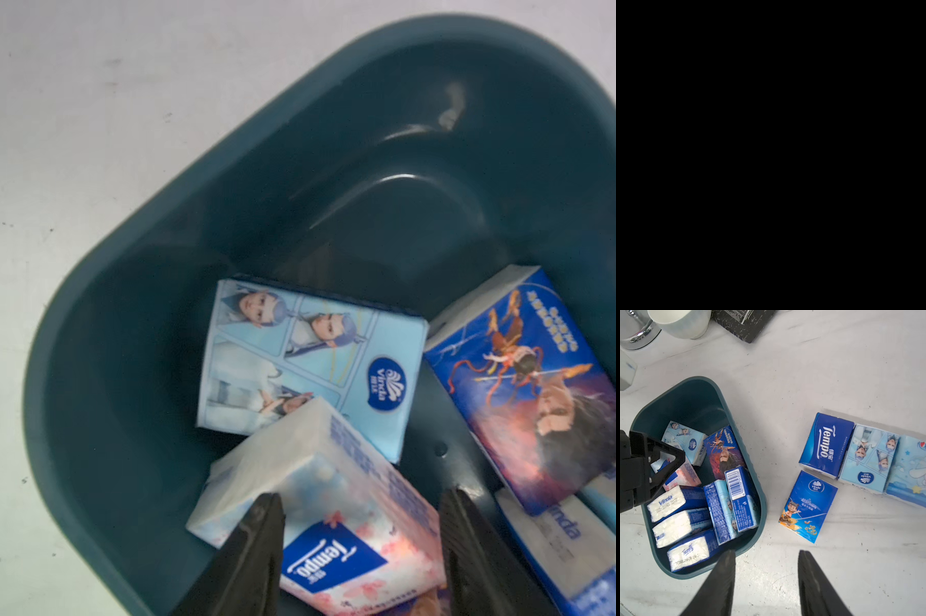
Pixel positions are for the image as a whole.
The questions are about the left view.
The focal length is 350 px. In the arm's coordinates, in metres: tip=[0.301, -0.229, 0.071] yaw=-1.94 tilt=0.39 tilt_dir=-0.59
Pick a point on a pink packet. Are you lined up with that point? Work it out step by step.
Pink packet: pixel (355, 553)
Where the gripper would land: (351, 495)
Error right in the picture ≈ 0.001 m
Error up in the picture ≈ -0.023 m
Picture right, in the arm's axes = (cos(yaw), sin(yaw)) = (cos(-1.94), sin(-1.94)) = (-0.361, -0.933)
Picture up, in the arm's axes = (-sin(yaw), cos(yaw)) = (0.933, -0.361)
Move = error right × picture right + error up × picture up = 0.001 × (-0.361, -0.933) + (-0.023) × (0.933, -0.361) = (-0.022, 0.007) m
Target = tip + move = (0.301, -0.229) + (-0.022, 0.007) = (0.279, -0.222) m
Length of the move = √((-0.022)² + 0.007²) = 0.023 m
Lined up (within 0.02 m)? 0.023 ≥ 0.02, so no
